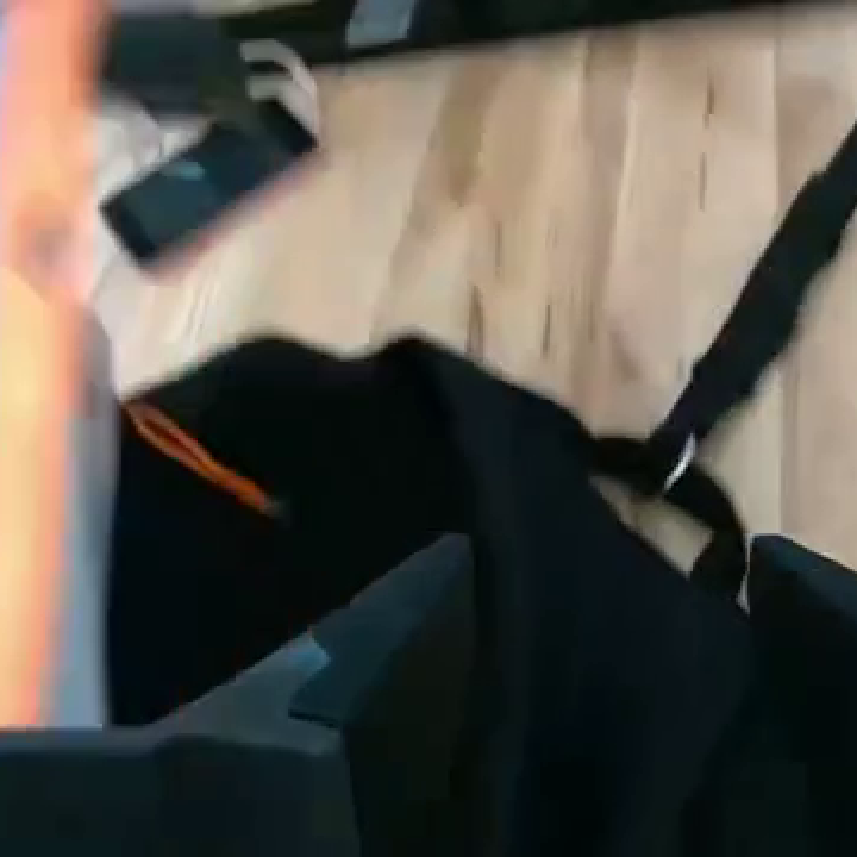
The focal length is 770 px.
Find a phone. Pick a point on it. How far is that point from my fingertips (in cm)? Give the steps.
Where the fingertips would meet: at (617, 570), depth: about 11.0 cm
Phone: at (167, 205), depth: about 51.7 cm
Ahead = object depth - fingertip depth = 51.7 - 11.0 = 40.7 cm
Right of the fingertips: about -26.6 cm
Down from the fingertips: about -17.4 cm
Total distance = sqrt(ahead^2 + right^2 + down^2) = sqrt(40.7^2 + (-26.6)^2 + (-17.4)^2) = 51.6 cm
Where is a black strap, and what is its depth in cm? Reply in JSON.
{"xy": [648, 463], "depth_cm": 35.9}
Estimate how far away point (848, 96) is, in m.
0.455
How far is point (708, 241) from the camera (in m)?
0.421
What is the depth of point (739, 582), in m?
0.320
